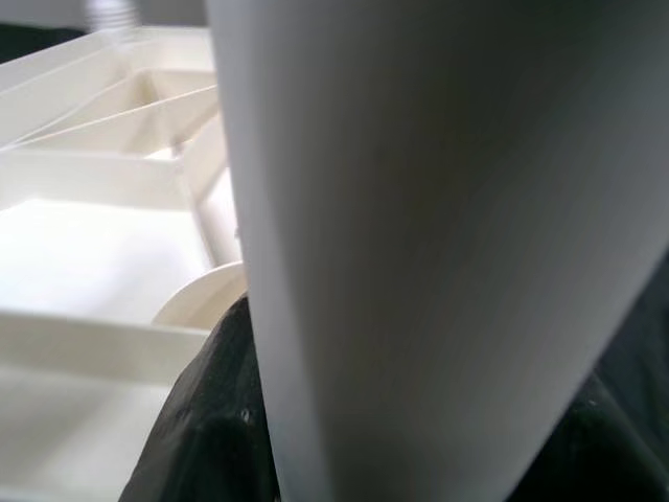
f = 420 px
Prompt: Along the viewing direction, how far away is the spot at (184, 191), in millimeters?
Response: 252 millimeters

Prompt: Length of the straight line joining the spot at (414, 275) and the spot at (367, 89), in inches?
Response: 0.9 inches

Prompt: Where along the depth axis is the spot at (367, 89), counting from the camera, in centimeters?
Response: 4.4 centimeters

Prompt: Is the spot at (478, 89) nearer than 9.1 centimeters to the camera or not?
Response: Yes

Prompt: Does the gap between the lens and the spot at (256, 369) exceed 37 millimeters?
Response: Yes

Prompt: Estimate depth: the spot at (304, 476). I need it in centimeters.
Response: 6.3 centimeters

